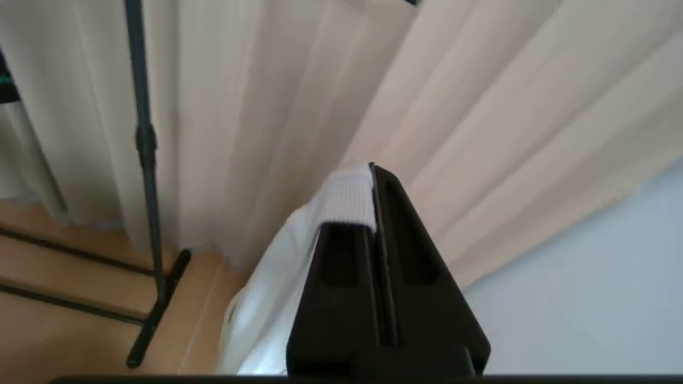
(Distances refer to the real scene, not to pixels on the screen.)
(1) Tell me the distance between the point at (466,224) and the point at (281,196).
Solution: 557 millimetres
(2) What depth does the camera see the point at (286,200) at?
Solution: 1080 millimetres
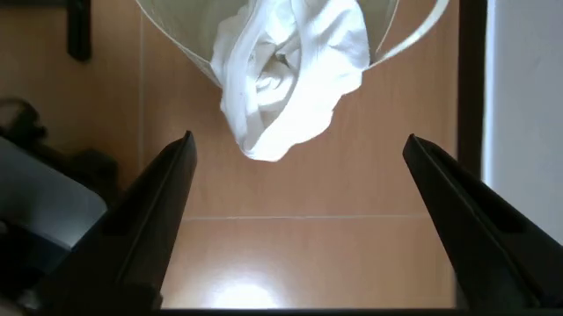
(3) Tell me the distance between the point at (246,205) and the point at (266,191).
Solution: 62 millimetres
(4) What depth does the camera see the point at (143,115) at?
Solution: 666 millimetres
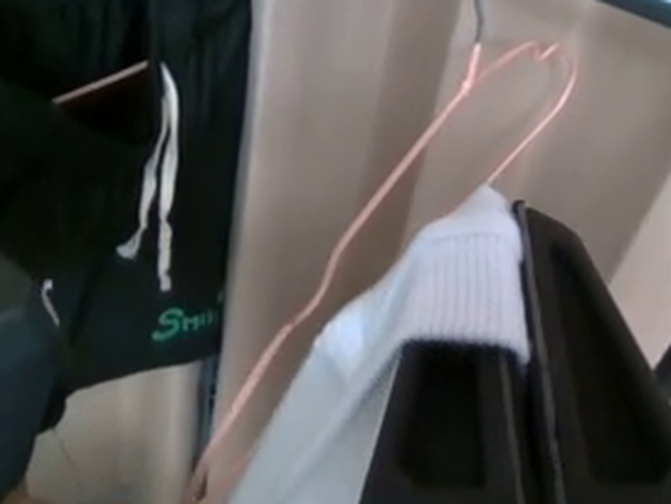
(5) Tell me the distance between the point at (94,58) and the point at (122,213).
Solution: 112 millimetres
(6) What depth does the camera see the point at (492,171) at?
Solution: 693 millimetres
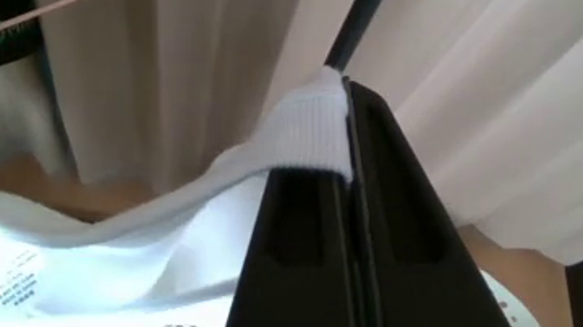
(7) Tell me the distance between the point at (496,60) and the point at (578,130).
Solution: 241 millimetres
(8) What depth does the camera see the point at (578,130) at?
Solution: 925 millimetres
